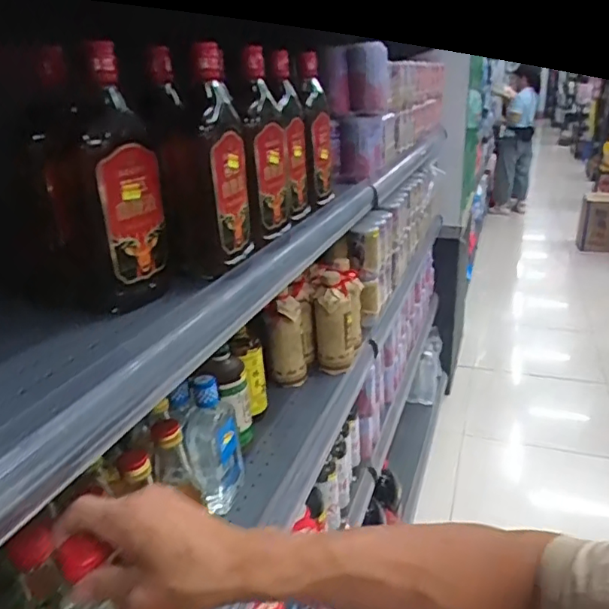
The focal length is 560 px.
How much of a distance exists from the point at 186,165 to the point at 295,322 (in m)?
0.493

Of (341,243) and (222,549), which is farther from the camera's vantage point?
(341,243)

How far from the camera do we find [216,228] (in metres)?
0.567

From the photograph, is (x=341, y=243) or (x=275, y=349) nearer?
(x=275, y=349)

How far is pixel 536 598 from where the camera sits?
0.345 m

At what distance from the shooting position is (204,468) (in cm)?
71.8

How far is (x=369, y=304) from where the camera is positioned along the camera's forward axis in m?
1.280

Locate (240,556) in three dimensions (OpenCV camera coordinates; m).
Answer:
(-0.039, 0.155, 0.344)

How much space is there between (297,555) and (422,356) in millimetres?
1819

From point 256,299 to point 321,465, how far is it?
0.499 meters

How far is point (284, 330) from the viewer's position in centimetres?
100.9

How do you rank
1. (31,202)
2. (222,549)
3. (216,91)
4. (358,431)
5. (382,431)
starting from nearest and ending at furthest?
1. (222,549)
2. (31,202)
3. (216,91)
4. (358,431)
5. (382,431)

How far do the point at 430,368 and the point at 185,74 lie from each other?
5.932 feet

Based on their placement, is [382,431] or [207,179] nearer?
[207,179]

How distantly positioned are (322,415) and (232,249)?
524 millimetres

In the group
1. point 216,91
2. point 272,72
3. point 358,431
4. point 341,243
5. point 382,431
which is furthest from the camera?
point 382,431

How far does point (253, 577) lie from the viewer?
0.337 metres

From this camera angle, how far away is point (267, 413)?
3.115ft

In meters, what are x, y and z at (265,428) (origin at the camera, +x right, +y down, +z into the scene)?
(-0.064, 0.202, 0.910)

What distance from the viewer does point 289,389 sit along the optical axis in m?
1.029

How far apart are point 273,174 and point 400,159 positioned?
863mm

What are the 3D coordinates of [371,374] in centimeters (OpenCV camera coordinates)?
(15.3, 16.2, 129.3)

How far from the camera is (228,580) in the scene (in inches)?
13.19
